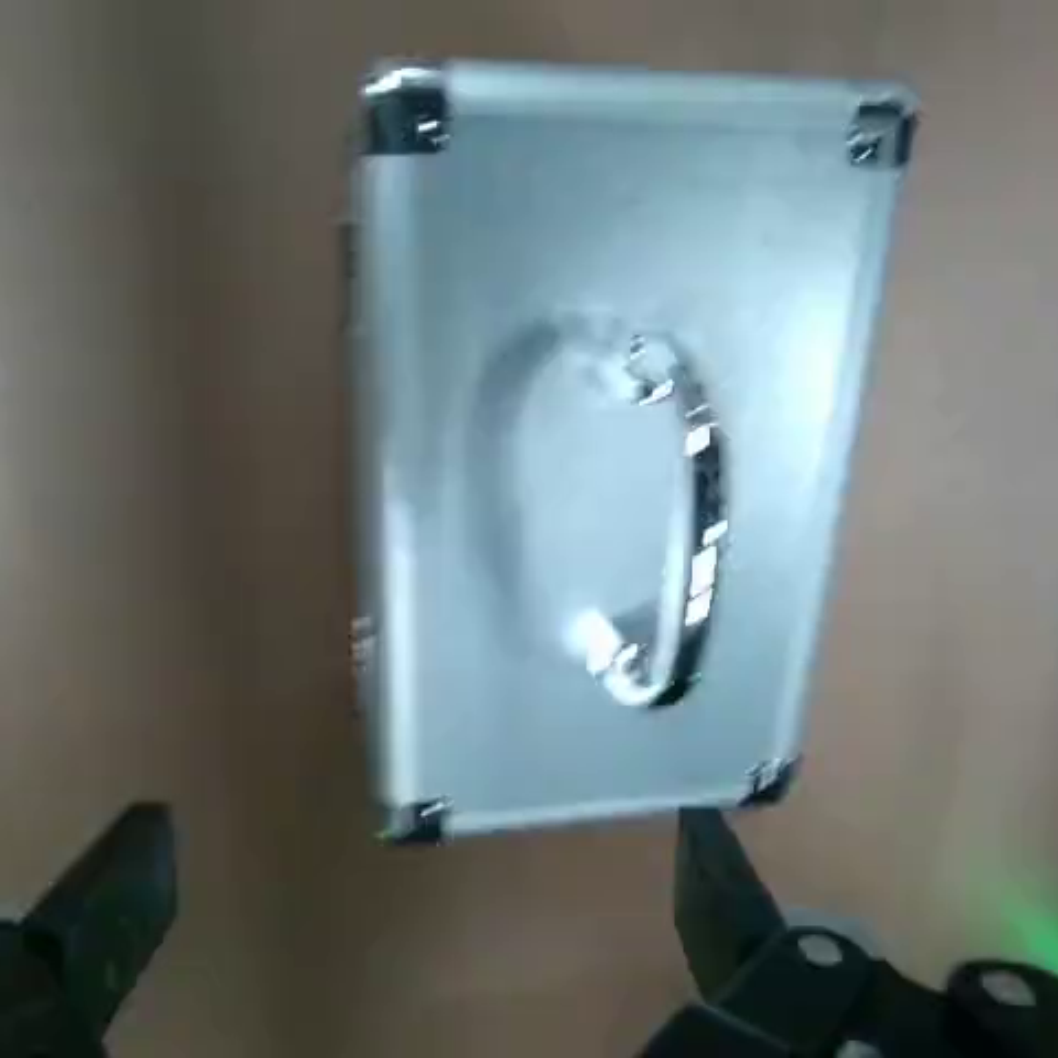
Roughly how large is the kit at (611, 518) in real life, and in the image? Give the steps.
Physical span ≈ 24.1 cm
Opposite edges: (595, 818), (637, 72)
Span in the image = √((637 − 595)² + (818 − 72)²) = 747 px
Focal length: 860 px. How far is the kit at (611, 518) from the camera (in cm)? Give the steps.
Depth = focal length × physical span / span in the image = 860 × 24.1 / 747 = 27.7 cm
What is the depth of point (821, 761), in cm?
52.1
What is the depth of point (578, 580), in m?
0.275
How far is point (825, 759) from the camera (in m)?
0.521
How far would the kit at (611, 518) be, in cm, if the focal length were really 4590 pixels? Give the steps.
Depth = focal length × physical span / span in the image = 4590 × 24.1 / 747 = 148.1 cm
